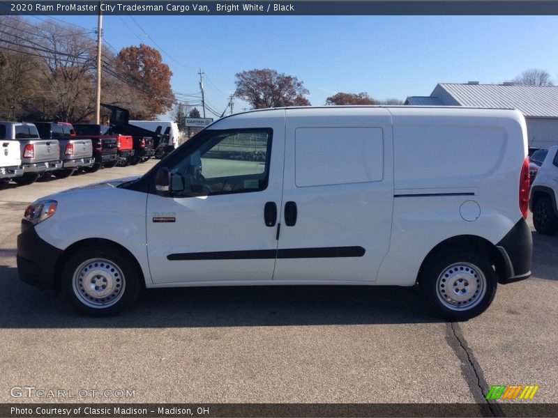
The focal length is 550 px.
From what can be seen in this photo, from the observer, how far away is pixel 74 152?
18.2 meters

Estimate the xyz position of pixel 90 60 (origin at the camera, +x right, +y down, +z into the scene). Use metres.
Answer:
(-15.87, -12.47, 46.09)

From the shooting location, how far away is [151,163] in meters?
32.8

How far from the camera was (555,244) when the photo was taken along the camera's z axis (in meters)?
9.45

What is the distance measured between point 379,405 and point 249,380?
3.18ft

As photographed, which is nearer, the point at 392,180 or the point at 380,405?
the point at 380,405

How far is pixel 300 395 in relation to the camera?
385 cm

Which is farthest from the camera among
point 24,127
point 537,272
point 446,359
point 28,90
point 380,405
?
point 28,90

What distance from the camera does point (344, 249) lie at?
5.25 m

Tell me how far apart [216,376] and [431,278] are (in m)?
2.35

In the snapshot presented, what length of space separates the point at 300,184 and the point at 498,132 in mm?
1967

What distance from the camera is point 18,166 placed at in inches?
569

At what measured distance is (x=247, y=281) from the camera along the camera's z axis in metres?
5.34

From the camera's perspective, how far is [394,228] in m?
5.24

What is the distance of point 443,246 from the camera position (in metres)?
5.37

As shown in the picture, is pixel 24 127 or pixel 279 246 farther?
pixel 24 127

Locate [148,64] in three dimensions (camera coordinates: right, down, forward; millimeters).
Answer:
(-15481, -17132, 64875)

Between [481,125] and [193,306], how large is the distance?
3412mm

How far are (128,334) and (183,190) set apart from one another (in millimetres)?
1406

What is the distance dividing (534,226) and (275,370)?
27.1 ft

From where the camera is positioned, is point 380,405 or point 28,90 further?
point 28,90

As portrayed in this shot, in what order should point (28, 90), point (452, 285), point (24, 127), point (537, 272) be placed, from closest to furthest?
point (452, 285), point (537, 272), point (24, 127), point (28, 90)

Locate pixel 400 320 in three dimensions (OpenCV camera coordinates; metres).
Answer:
(1.20, 1.10, 5.40)
